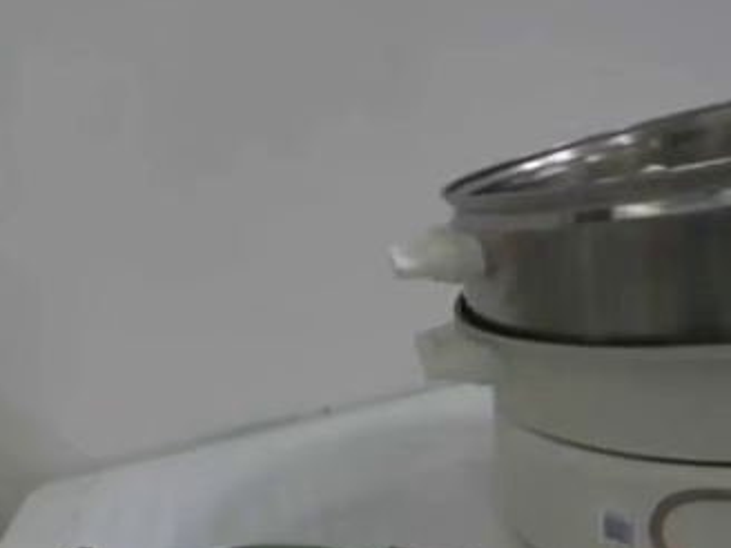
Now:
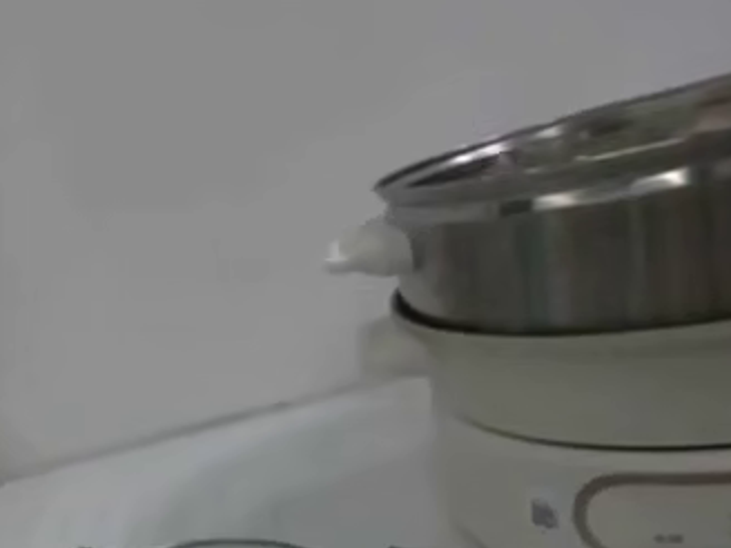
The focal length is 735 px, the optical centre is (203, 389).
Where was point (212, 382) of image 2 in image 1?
[257, 386]
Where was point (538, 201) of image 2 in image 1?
[617, 210]
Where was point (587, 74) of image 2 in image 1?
[648, 83]
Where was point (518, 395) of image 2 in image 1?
[594, 406]
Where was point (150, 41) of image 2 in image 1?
[205, 45]
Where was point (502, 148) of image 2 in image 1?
[572, 155]
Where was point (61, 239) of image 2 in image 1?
[110, 241]
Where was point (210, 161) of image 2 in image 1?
[262, 166]
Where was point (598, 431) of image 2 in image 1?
[680, 444]
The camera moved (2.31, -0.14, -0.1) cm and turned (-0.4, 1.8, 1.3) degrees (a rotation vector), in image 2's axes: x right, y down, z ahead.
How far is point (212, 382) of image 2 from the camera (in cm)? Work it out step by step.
In image 1: (257, 386)
Lens distortion: small
With the camera's turn undone = (257, 386) rotated by (0.4, -1.8, -1.3) degrees = (234, 380)
Shift in x = 234 - 212 = 22 px
Pixels from centre = 234 - 203 = 31 px
Depth = (focal length * move right - pixels from centre * move ahead) / shift = (735 * 2.31 - 31 * (-0.1)) / 22 = (1697.85 - (-3.1)) / 22 = 1700.95 / 22 = 77.3 cm
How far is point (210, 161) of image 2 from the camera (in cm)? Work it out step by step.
In image 1: (262, 166)
Lens distortion: small
With the camera's turn undone = (262, 166) rotated by (0.4, -1.8, -1.3) degrees = (234, 160)
Shift in x = 234 - 210 = 24 px
Pixels from centre = 234 - 203 = 31 px
Depth = (focal length * move right - pixels from centre * move ahead) / shift = (735 * 2.31 - 31 * (-0.1)) / 24 = (1697.85 - (-3.1)) / 24 = 1700.95 / 24 = 70.9 cm
